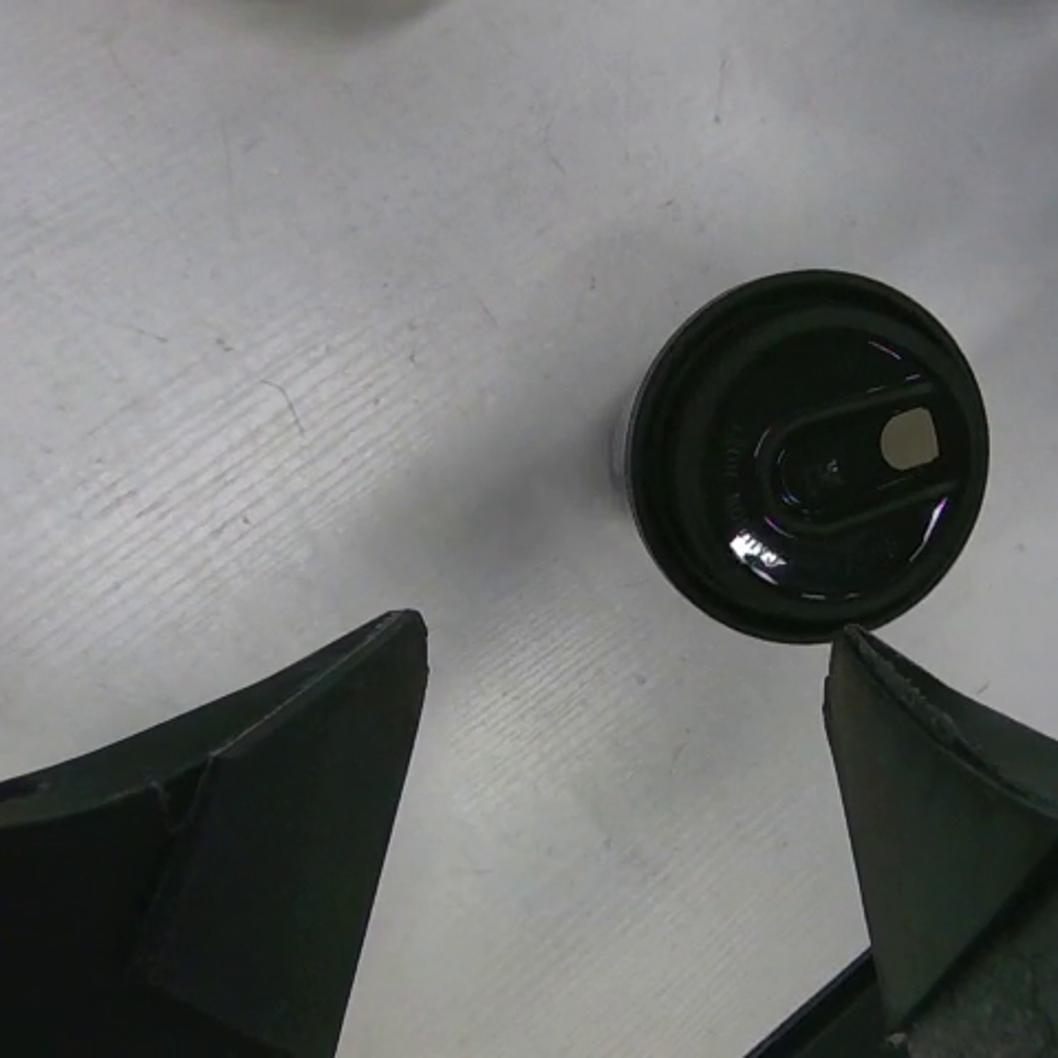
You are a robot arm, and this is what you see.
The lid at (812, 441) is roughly 8.6 cm across.
